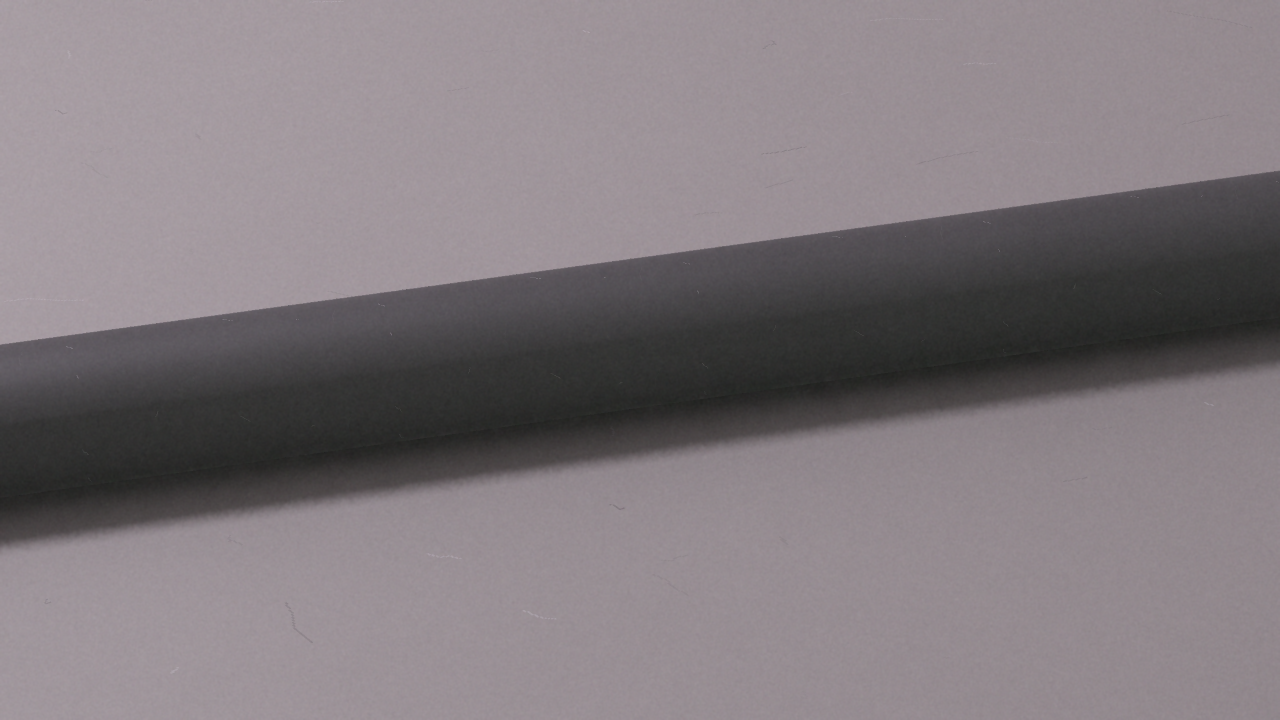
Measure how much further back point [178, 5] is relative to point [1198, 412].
6.2 inches

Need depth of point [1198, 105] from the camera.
39.1 inches

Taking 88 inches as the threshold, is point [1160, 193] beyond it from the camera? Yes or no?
No

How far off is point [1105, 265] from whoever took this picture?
35.3 inches

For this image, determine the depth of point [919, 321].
35.1 inches

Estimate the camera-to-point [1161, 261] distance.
35.3 inches

